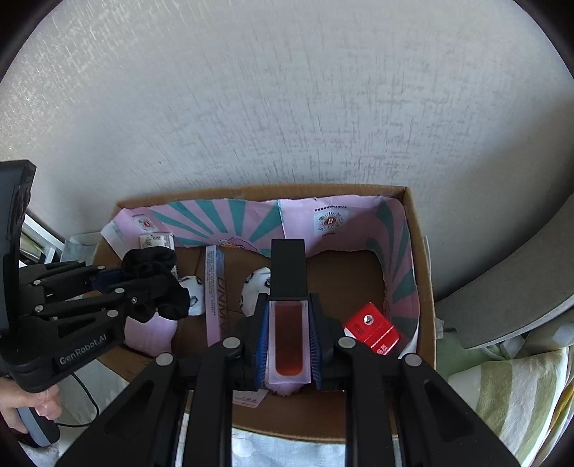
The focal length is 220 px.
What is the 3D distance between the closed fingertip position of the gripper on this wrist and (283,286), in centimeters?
2.0

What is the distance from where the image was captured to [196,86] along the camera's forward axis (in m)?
0.102

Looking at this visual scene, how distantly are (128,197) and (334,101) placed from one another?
0.240 meters

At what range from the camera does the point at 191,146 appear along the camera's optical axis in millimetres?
144

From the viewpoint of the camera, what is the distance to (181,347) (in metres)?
0.199

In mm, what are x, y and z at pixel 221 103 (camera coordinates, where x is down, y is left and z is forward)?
(-85, 40, 113)

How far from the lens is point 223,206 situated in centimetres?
17.5

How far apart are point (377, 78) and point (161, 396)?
6.56 inches

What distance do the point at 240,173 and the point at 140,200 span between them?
0.391 feet

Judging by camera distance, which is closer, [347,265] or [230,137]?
[230,137]

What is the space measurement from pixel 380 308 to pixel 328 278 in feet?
0.190

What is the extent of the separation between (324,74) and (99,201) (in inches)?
12.35

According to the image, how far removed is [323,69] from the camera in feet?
0.293

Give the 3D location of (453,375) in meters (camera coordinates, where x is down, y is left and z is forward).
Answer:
(0.285, -0.355, 0.300)

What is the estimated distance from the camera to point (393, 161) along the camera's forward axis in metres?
0.135

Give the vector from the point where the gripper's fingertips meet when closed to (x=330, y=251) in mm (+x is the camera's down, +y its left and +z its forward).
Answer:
(-26, -43, 87)

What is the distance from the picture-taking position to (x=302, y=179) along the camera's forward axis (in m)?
0.163

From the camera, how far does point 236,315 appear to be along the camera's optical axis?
0.206 meters

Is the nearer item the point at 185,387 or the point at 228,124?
the point at 185,387

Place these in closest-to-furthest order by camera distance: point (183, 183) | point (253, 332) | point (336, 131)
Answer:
point (253, 332) → point (336, 131) → point (183, 183)

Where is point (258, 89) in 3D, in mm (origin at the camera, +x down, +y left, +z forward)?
(-87, 16, 104)

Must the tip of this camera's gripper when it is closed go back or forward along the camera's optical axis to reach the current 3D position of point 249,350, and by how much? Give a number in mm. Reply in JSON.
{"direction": "back", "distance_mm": 54}

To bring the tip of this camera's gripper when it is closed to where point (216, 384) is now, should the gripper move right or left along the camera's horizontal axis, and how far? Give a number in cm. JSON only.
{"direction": "left", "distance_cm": 2.3}

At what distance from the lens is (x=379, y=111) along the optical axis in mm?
105

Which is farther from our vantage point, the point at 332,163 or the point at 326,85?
the point at 332,163

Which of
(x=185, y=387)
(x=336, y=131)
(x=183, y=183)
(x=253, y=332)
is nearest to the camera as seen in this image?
(x=185, y=387)

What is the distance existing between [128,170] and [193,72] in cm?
13.3
